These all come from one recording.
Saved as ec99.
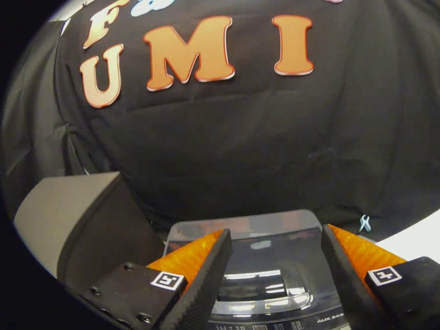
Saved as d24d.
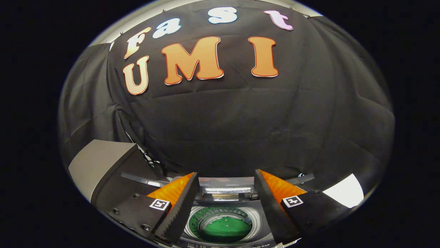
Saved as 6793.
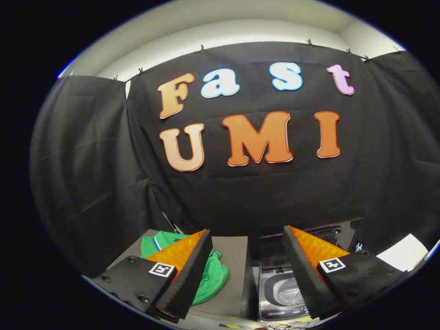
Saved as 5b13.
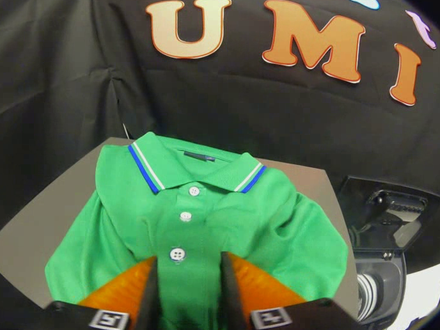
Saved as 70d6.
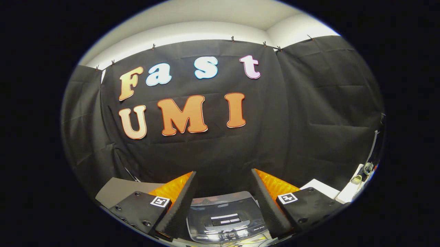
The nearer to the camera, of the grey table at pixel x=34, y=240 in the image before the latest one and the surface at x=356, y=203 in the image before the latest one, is the grey table at pixel x=34, y=240 in the image before the latest one.
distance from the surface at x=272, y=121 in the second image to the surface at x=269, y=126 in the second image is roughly 4cm
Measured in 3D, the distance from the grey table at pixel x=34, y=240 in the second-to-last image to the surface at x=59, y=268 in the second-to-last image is 8cm.
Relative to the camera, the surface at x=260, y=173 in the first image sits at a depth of 92cm.
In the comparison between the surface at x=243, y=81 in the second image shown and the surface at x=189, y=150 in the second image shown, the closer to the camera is the surface at x=243, y=81 in the second image shown.
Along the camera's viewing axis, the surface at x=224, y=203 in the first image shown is 106cm out.
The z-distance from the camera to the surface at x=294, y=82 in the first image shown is 68cm.
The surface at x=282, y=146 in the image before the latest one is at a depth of 90cm.
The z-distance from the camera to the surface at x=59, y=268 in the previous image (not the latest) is 11cm.
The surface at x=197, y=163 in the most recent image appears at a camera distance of 96cm.
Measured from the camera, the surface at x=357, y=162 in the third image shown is 67cm away.
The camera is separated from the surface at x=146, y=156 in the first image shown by 96cm.
